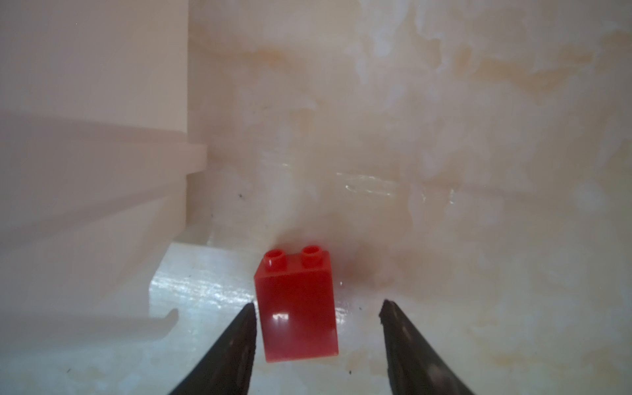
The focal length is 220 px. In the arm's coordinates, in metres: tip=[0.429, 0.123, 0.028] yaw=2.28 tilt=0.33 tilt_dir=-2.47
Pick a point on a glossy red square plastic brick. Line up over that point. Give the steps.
Glossy red square plastic brick: pixel (293, 278)
Where the gripper would land: (316, 314)
Offset right in the image ~ -0.010 m
Offset up in the image ~ 0.016 m
Image right, in the arm's axes = (cos(yaw), sin(yaw)) = (cos(2.28), sin(2.28)) = (-0.651, 0.759)
Image up, in the arm's axes = (-sin(yaw), cos(yaw)) = (-0.759, -0.651)
Move = offset right * image right + offset up * image up = -0.010 * (-0.651, 0.759) + 0.016 * (-0.759, -0.651) = (-0.006, -0.018) m
Goal = tip + move = (0.429, 0.123) + (-0.006, -0.018) = (0.423, 0.105) m
Length of the move = sqrt((-0.006)**2 + (-0.018)**2) = 0.019 m
Lined up to begin with (within 0.02 m)? 0.019 < 0.02, so yes
